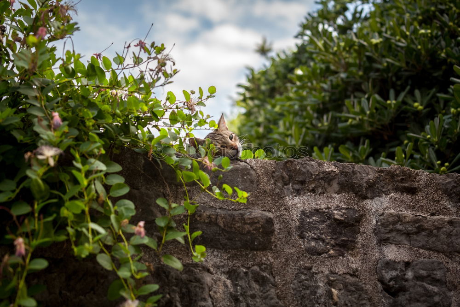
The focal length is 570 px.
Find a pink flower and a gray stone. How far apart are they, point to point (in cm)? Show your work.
Pink flower: at (47, 153), depth ≈ 96.0 cm
Gray stone: at (341, 178), depth ≈ 129.6 cm
Difference across the image ≈ 56.8 cm
Depth difference = 129.6 − 96.0 = 33.6 cm
Straight-line distance = √(difference across the image² + depth difference²) = √(56.8² + 33.6²) = 66.0 cm
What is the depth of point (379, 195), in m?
1.30
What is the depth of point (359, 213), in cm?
127.5
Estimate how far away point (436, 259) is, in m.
1.25
